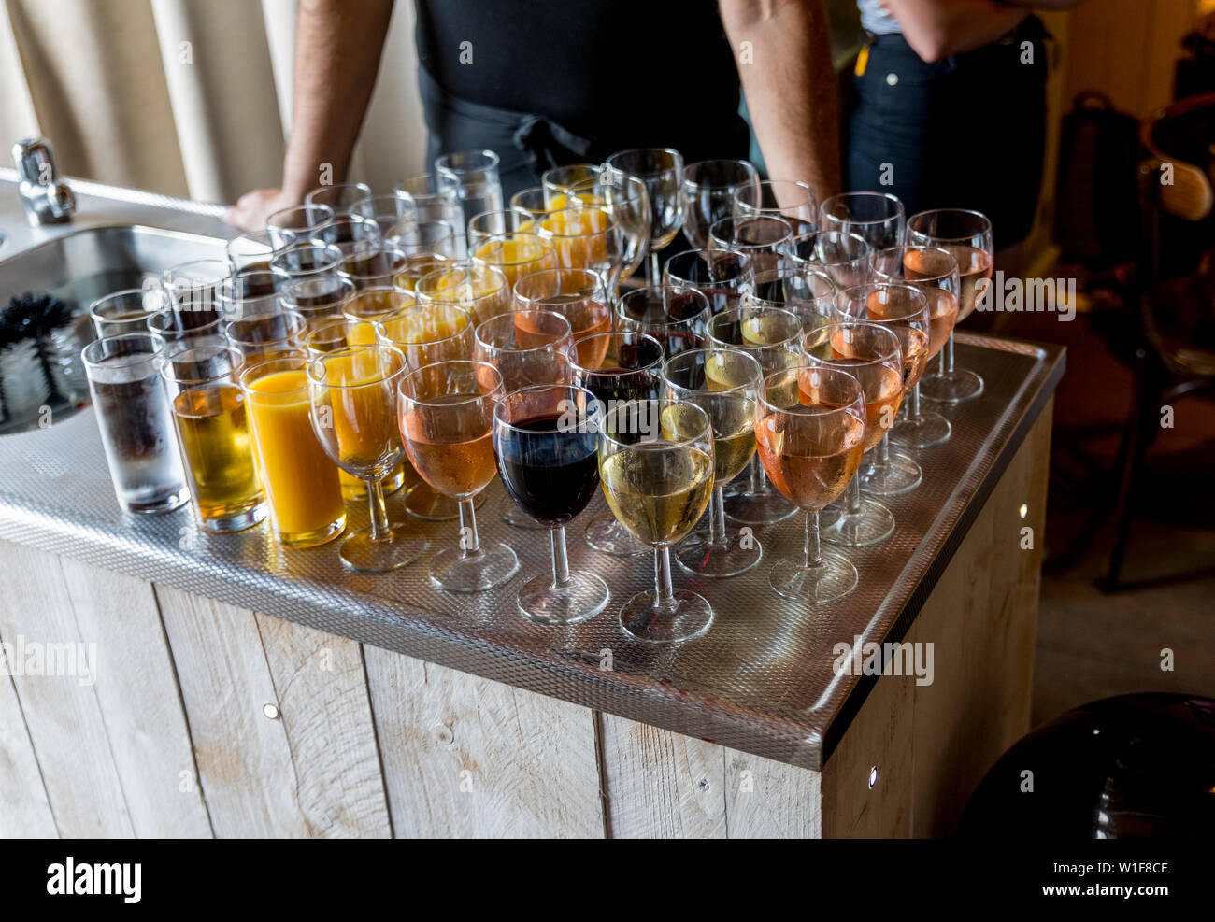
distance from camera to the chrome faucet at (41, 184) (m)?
1.841 m
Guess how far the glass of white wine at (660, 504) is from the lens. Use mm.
1119 mm
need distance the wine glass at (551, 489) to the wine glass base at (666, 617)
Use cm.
11.0 cm
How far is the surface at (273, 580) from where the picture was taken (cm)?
123.7 cm
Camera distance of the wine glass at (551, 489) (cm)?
113.7 cm
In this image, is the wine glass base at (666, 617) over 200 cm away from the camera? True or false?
false
